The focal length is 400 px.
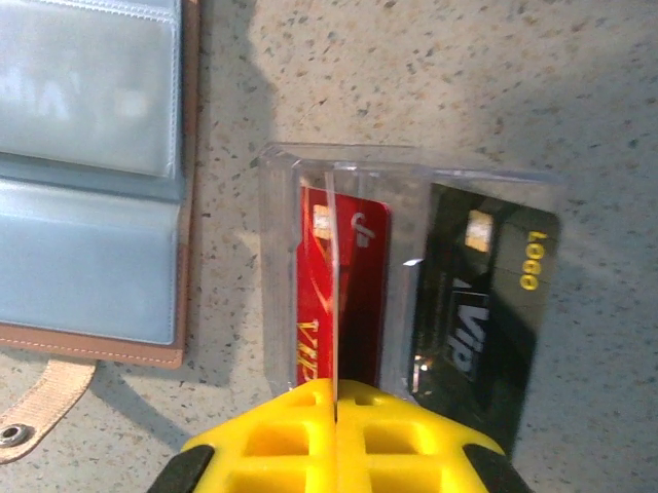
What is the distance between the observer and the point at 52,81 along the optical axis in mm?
136

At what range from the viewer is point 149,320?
16.6 cm

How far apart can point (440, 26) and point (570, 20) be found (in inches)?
1.75

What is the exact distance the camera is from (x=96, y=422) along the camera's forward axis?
0.642 ft

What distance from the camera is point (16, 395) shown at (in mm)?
191

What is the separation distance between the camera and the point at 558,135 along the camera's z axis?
149 millimetres

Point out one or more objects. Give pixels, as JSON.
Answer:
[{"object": "red card", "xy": [355, 309]}, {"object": "black card", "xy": [494, 309]}]

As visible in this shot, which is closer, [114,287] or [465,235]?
[465,235]

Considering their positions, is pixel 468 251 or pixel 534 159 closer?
pixel 468 251

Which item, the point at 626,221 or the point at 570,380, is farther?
the point at 570,380

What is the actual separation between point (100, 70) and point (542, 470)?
10.23 inches

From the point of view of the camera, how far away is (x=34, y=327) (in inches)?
6.65

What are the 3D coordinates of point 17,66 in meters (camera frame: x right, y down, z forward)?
(-0.106, -0.063, 0.135)

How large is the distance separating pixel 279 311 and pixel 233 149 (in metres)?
0.070

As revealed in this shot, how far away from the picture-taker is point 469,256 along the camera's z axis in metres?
0.124

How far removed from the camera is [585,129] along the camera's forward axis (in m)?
0.149

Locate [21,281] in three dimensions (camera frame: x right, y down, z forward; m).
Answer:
(-0.125, 0.013, 0.161)

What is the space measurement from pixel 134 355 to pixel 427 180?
0.143 m
